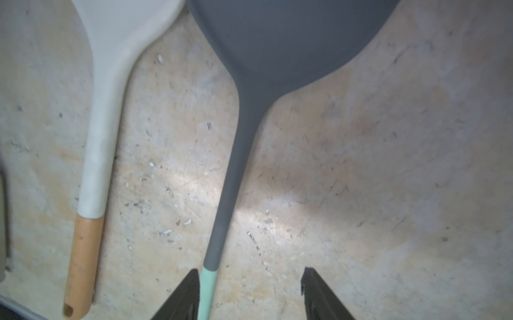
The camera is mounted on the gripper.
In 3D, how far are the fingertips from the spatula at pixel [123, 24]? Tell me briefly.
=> 15.0cm, roughly.
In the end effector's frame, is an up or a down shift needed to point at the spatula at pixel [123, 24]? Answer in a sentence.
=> It's up.
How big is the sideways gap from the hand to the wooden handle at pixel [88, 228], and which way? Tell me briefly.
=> Looks like 13.2cm left.
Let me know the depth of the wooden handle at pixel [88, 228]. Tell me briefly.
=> About 14.2cm from the camera.
